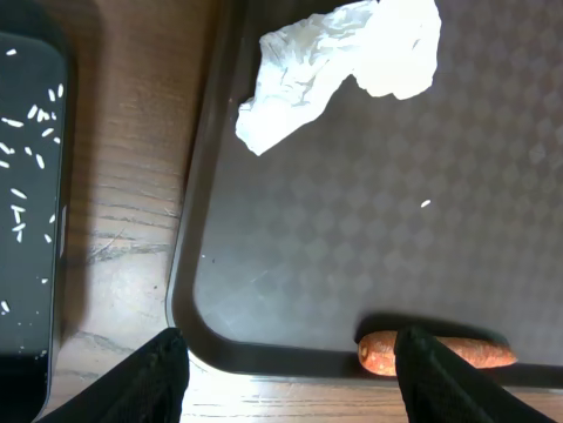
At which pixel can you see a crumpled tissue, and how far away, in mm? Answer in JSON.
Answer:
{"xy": [339, 65], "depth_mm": 182}

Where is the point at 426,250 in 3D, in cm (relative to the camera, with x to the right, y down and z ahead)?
(9.5, 2.6, 24.8)

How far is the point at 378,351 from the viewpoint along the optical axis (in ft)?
0.75

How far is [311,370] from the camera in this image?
0.23m

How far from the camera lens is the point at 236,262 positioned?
0.719 ft

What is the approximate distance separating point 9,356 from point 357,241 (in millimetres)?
200

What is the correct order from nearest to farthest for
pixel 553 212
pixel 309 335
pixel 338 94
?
pixel 338 94 → pixel 309 335 → pixel 553 212

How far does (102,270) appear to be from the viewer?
0.20 m

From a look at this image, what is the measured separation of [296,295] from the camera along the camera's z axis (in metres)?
0.23

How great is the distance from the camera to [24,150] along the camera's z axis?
182 mm

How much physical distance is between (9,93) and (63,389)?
0.16m

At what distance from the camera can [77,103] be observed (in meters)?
0.19

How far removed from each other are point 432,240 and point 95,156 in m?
0.20

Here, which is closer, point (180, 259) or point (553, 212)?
point (180, 259)

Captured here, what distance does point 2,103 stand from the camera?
17.7 centimetres

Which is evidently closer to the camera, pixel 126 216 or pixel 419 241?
pixel 126 216

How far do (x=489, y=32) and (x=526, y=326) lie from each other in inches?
8.29

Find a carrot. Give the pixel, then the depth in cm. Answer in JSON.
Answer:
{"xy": [477, 353], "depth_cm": 25.3}

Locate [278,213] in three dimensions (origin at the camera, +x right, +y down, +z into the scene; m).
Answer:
(-0.002, 0.001, 0.219)
